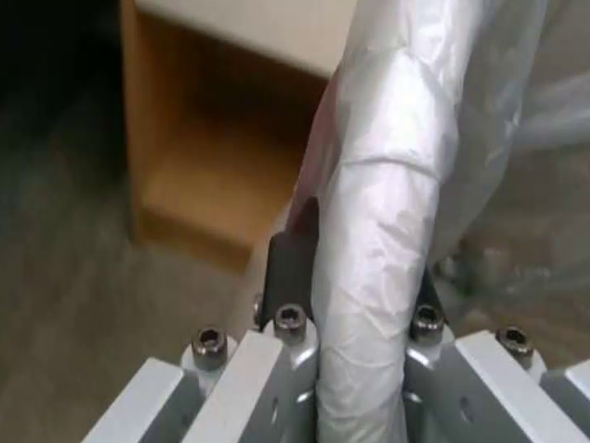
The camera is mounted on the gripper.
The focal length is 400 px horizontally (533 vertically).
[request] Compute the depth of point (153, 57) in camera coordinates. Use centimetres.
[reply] 46.1
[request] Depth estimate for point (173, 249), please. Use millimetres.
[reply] 565
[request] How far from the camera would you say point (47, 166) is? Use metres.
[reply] 0.609
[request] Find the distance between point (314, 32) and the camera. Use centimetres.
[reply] 37.3
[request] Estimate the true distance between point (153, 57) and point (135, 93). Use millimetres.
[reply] 43
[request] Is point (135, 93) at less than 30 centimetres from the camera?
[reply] No.
